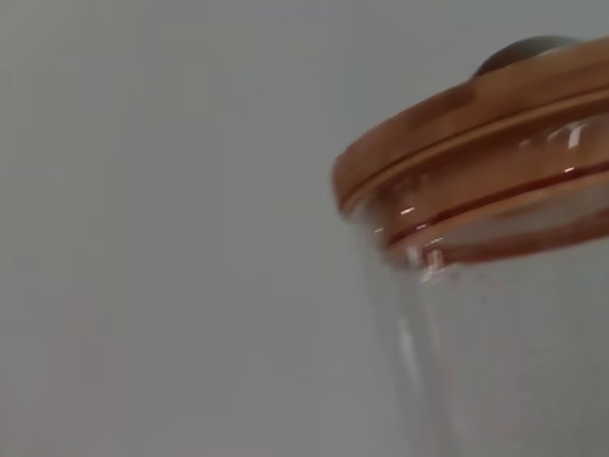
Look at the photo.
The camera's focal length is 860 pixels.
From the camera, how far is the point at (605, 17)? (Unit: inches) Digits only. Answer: 12.8
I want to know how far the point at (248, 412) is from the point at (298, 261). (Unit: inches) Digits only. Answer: 3.5
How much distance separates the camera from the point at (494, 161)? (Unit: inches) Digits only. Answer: 9.4
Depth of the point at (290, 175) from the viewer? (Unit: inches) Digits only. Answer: 17.4
